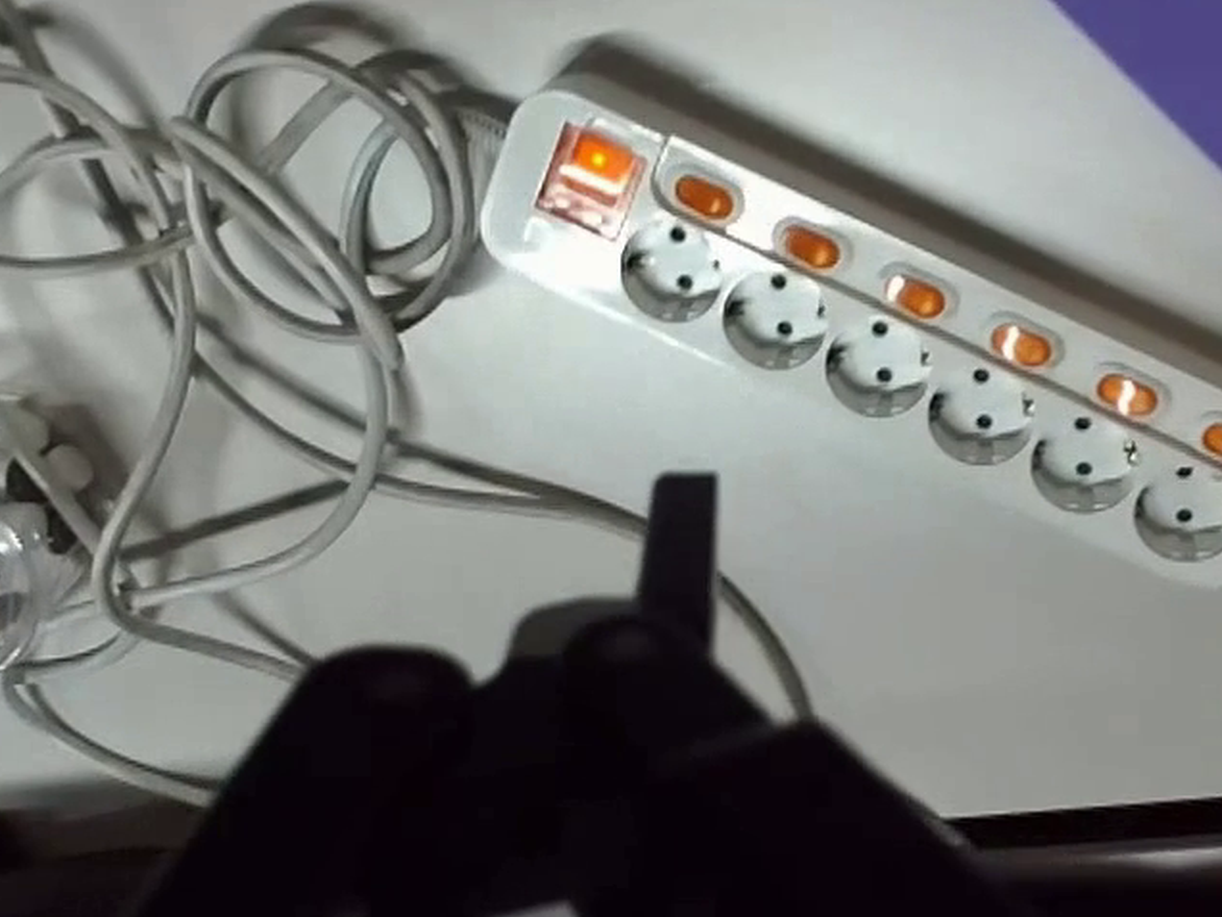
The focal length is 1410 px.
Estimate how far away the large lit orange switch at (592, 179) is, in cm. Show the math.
Actual size ~ 3.5 cm
Edge pixels: (574, 225), (609, 136)
Apparent size = sqrt((609 - 574)**2 + (225 - 136)**2) = 96 px
Distance from the camera = focal length * actual size / apparent size = 1410 * 3.5 / 96 = 51.4 cm
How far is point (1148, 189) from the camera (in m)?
0.512
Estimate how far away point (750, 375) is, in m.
0.526
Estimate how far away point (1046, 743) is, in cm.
61.6
